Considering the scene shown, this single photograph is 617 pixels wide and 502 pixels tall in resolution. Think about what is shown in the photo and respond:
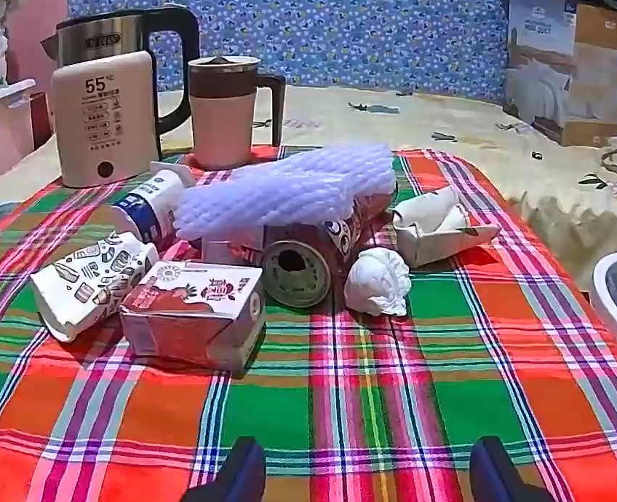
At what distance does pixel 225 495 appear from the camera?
0.278ft

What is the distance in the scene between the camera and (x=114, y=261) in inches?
11.30

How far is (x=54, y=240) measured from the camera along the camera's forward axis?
14.86 inches

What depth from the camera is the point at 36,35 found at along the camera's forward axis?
126.6 centimetres

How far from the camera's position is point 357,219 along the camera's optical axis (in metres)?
0.328

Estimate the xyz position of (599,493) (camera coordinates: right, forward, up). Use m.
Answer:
(0.134, 0.153, -0.108)

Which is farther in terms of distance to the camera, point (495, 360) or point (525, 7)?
point (525, 7)

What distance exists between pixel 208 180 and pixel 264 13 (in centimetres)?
118.1

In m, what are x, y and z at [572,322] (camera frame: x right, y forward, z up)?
(0.185, 0.274, -0.045)

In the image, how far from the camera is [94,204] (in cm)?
45.1

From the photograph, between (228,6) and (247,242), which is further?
(228,6)

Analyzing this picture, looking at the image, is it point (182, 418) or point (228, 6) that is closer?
point (182, 418)

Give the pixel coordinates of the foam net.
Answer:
[284, 189]

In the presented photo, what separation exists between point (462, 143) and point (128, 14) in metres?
0.800

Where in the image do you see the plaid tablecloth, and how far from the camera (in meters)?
[299, 447], 0.187 meters

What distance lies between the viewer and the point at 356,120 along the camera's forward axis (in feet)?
3.884

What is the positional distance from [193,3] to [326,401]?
1.561m

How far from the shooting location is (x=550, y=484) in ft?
0.530

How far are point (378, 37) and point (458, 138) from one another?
2.094ft
